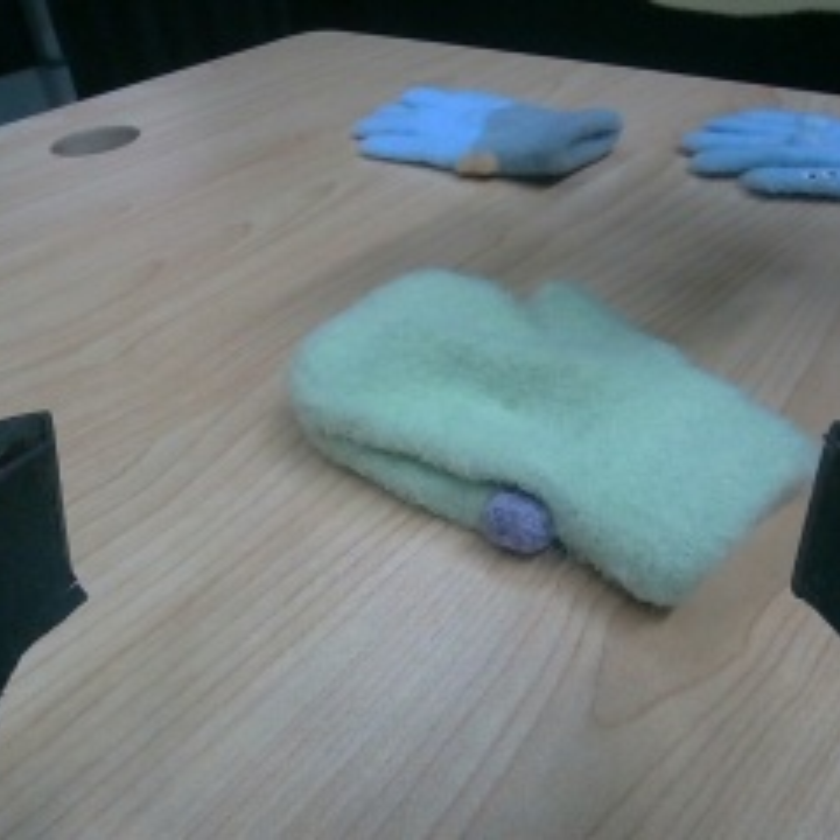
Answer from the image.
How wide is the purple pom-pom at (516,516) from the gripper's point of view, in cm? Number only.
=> 1.4
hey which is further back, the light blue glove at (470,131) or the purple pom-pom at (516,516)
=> light blue glove
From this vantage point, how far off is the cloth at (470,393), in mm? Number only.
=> 180
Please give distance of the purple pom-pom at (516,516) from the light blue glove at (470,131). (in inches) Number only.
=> 9.6
